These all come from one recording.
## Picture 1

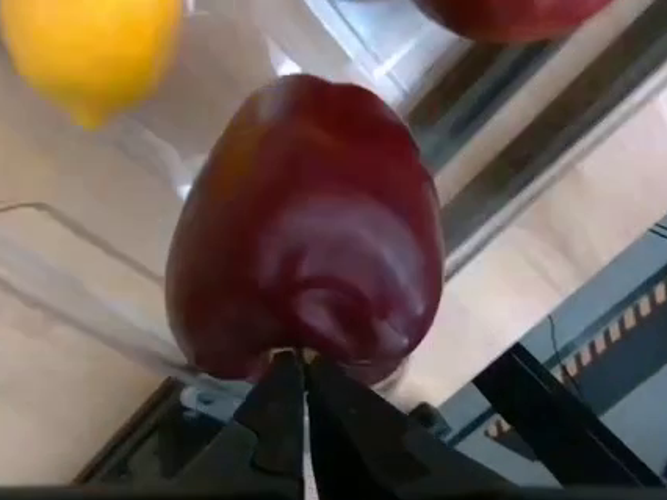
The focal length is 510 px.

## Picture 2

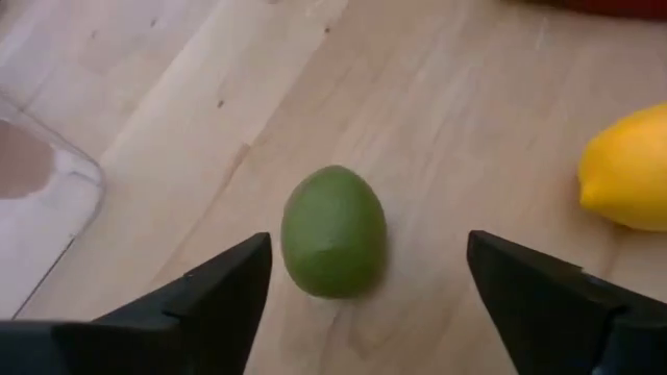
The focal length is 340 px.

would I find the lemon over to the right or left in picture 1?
left

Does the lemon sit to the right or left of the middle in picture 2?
right

